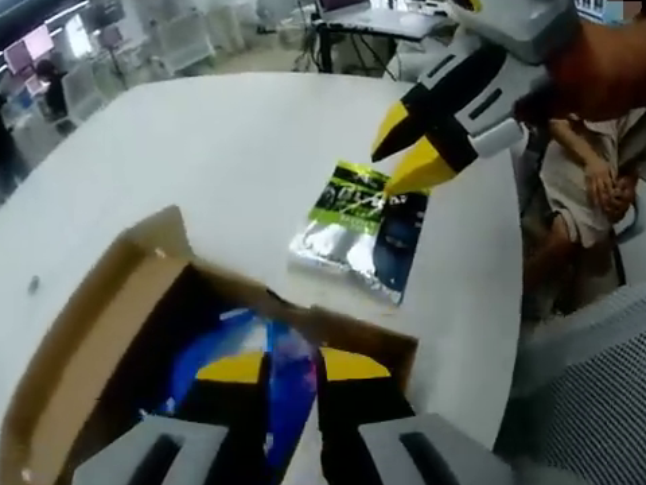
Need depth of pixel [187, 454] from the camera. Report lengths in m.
0.044m.
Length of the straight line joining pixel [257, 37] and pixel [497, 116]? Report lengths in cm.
472.4cm.
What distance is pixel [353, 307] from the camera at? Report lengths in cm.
24.6cm.
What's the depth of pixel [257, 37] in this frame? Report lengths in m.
3.504m.
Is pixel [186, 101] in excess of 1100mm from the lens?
No.
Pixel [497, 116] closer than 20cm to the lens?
Yes.
